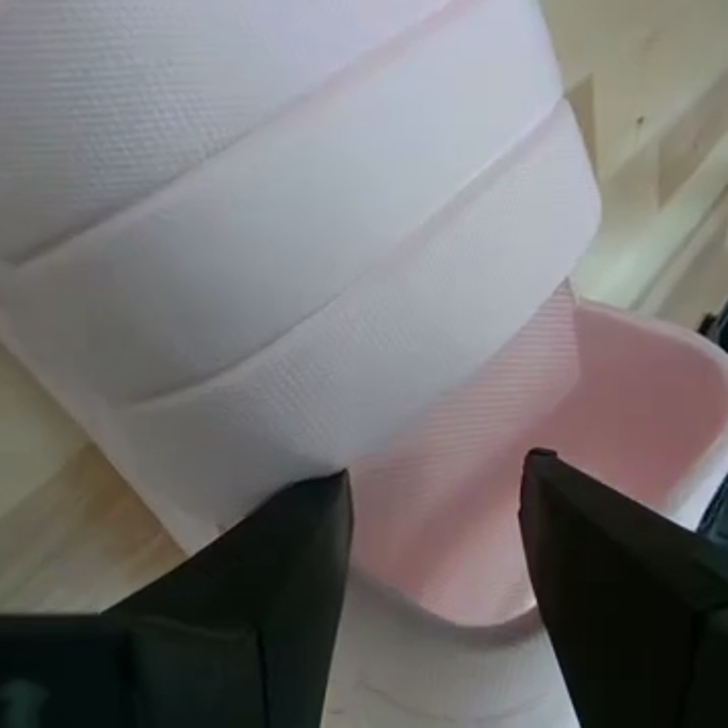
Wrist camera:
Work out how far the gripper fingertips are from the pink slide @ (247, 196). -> 5.5 centimetres
